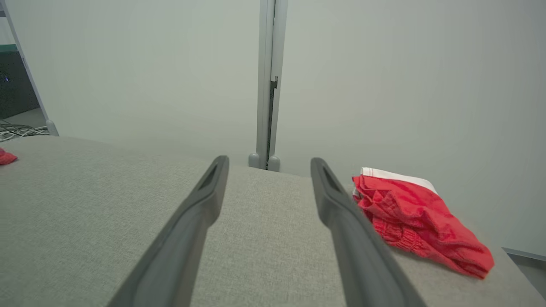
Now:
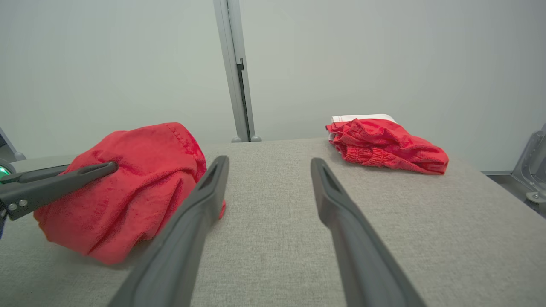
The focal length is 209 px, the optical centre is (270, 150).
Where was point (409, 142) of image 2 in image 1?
[451, 234]
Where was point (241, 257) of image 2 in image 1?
out of view
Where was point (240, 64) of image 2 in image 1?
[274, 81]
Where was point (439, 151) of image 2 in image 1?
[484, 251]
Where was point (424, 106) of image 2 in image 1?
[466, 166]
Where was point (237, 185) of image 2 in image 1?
[238, 234]
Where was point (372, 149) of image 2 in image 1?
[403, 229]
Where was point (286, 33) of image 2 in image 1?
[330, 59]
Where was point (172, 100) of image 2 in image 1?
[199, 104]
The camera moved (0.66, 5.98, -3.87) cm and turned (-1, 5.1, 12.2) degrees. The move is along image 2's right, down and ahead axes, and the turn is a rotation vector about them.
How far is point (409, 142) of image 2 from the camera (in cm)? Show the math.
In image 1: (451, 234)
Lens distortion: too large to triangulate
Depth ~ 28.5 cm
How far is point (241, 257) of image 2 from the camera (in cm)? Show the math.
In image 1: out of view, so can't triangulate
Depth ~ 20.1 cm
